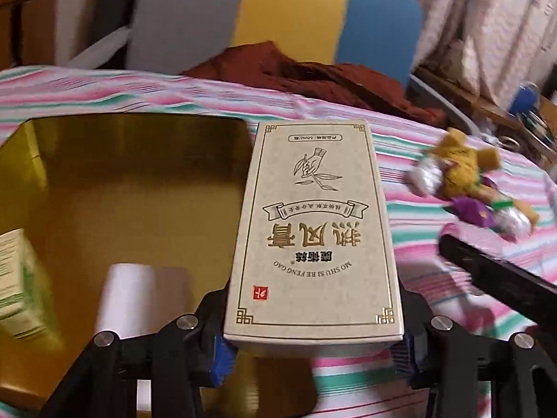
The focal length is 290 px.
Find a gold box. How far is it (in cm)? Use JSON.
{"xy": [313, 282], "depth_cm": 8.4}
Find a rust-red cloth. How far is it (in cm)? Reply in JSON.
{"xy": [260, 65], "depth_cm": 60.4}
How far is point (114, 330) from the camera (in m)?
0.121
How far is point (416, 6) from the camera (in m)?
1.027
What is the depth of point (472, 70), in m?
1.188
